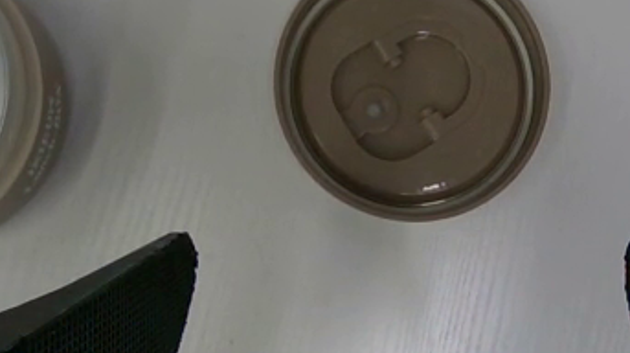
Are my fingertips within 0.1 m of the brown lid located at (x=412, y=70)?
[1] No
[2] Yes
[1]

